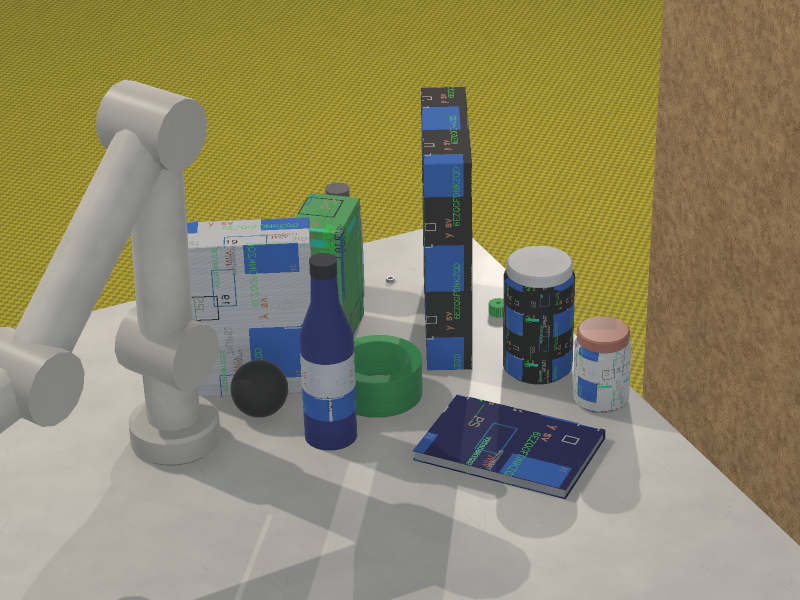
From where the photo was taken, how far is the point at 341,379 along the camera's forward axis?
2.168 metres

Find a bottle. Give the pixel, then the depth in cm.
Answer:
[327, 362], 215.1 cm

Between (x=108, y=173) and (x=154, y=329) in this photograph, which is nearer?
(x=108, y=173)

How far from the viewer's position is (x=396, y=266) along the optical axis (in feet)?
8.413

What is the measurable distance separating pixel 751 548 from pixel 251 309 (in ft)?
2.053

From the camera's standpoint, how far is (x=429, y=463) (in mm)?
2185

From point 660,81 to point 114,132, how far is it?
97.2cm

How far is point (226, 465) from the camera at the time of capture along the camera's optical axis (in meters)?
2.191

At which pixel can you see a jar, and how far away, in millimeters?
(538, 315), 2262 millimeters

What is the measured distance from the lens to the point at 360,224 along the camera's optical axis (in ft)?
7.850

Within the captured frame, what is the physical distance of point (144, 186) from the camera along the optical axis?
199.8 cm

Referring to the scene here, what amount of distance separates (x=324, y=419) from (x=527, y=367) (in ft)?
0.869

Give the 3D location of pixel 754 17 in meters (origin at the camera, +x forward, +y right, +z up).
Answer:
(2.474, 0.447, 0.356)

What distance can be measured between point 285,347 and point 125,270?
73.99 inches

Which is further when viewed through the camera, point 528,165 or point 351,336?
point 528,165

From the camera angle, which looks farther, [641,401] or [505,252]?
[505,252]

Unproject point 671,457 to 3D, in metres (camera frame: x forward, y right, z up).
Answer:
(2.187, 0.303, -0.176)

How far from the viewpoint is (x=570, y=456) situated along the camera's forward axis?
217.0 centimetres

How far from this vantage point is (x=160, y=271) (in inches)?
82.22
